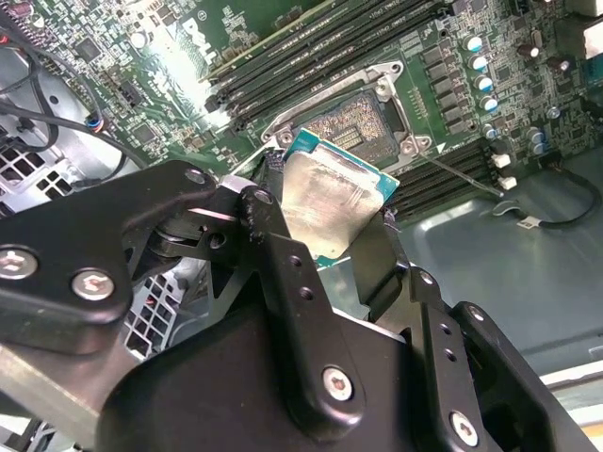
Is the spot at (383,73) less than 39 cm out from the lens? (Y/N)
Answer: Y
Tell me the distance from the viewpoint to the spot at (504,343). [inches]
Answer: The depth is 4.1 in.
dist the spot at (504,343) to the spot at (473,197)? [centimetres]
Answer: About 20.4 cm.
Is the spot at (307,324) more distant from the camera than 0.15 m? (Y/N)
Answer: N
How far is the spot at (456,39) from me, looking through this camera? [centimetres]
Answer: I'd estimate 22.0 cm.
